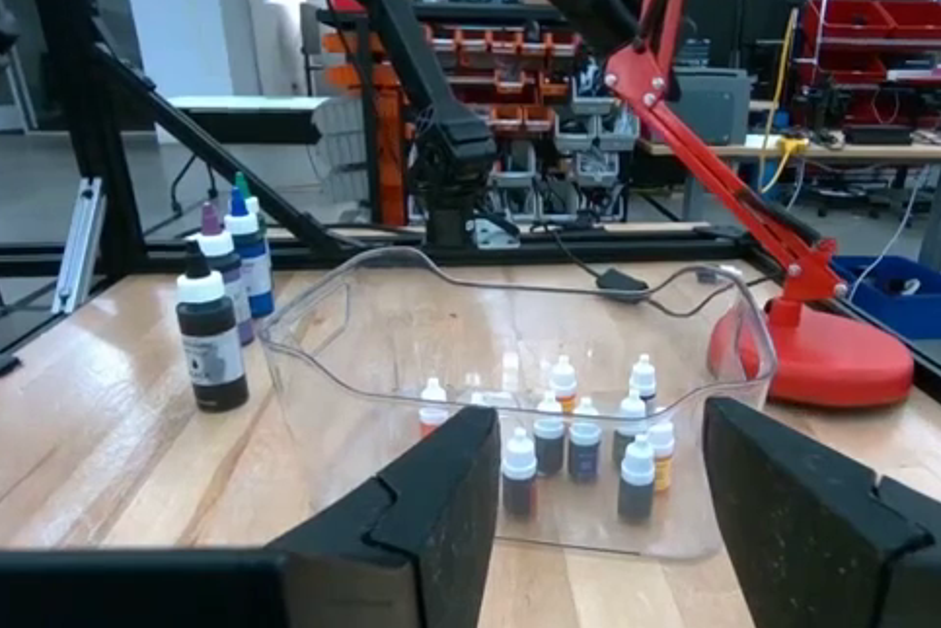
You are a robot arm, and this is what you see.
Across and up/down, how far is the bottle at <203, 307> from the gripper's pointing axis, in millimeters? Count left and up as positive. [237, -87]
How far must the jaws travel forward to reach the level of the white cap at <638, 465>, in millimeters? 152
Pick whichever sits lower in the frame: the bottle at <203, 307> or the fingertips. the fingertips
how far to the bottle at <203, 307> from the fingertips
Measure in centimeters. 38.9
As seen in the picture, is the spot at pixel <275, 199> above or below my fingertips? above
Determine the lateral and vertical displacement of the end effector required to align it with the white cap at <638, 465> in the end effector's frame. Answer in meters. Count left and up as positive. [-0.034, -0.112]
